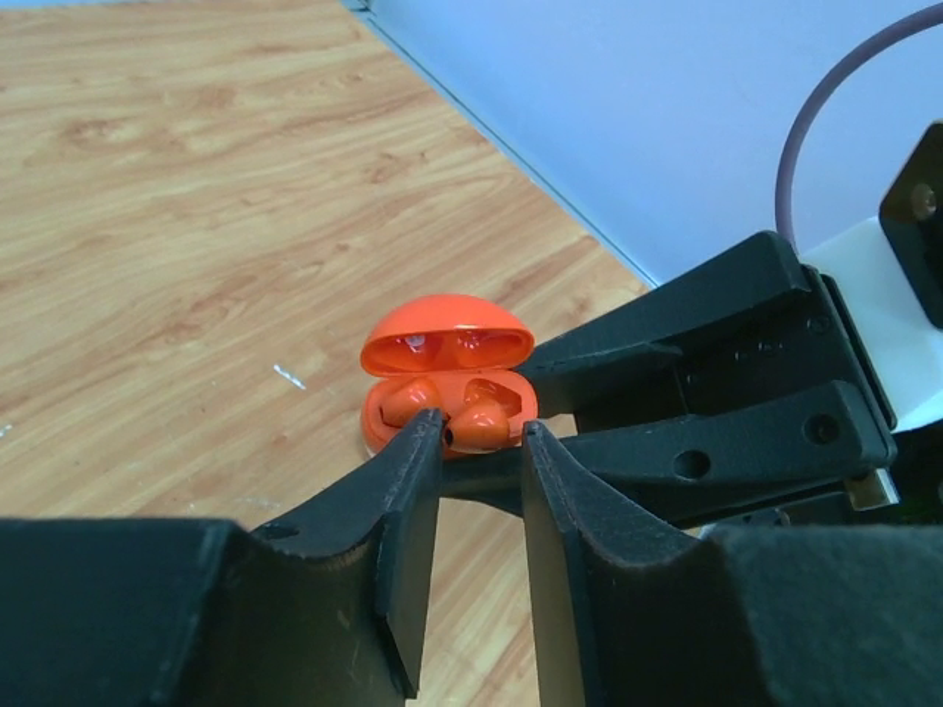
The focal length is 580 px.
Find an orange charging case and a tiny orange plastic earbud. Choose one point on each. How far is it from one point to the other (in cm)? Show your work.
Orange charging case: pixel (460, 342), depth: about 15.8 cm
Tiny orange plastic earbud: pixel (417, 394), depth: about 15.1 cm
Gap across the image: about 1.7 cm
Depth gap = 15.8 - 15.1 = 0.7 cm
Straight-line distance = sqrt(gap across the image^2 + depth gap^2) = sqrt(1.7^2 + 0.7^2) = 1.8 cm
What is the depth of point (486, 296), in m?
0.515
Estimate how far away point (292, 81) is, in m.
0.573
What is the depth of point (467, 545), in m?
0.379
